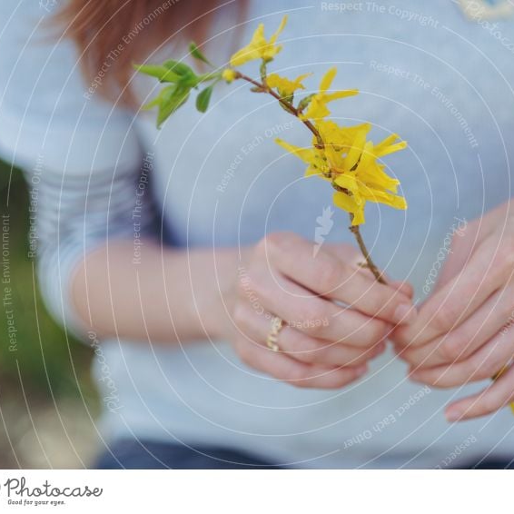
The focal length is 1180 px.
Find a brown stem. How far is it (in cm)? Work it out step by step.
Position in the image: (321, 144)
Endpoints: (238, 72), (387, 282)
Apparent span = √((387 − 238)² + (282 − 72)²) = 257 px
True span ≈ 12.4 cm
Depth = focal length × true span ÷ apparent span = 1180 × 12.4 ÷ 257 = 56.9 cm
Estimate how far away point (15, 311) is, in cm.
71.9
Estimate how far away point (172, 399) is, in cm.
64.6
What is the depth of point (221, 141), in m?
0.62
